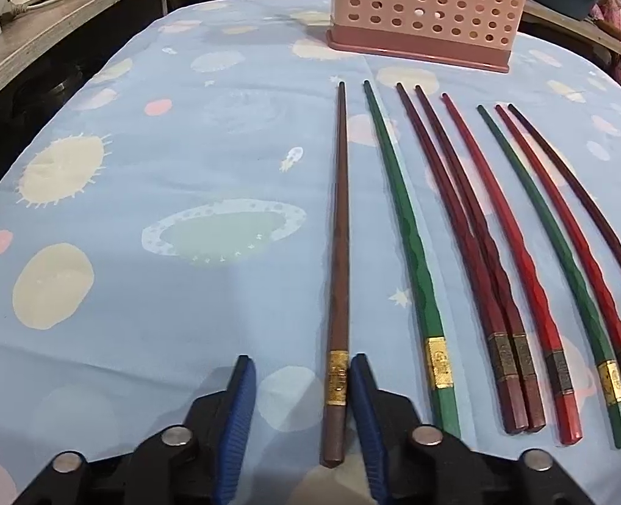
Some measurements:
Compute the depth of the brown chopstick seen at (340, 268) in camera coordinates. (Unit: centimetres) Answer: The depth is 15.5 centimetres.
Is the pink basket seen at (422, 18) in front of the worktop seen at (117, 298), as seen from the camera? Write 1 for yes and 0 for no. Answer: 0
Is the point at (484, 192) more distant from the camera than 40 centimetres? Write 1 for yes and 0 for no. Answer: 0
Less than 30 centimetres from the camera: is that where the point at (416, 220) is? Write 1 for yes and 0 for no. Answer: 1
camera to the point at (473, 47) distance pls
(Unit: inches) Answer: 11.6 inches from the camera.
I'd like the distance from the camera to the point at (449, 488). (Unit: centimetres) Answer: Its depth is about 5.8 centimetres.
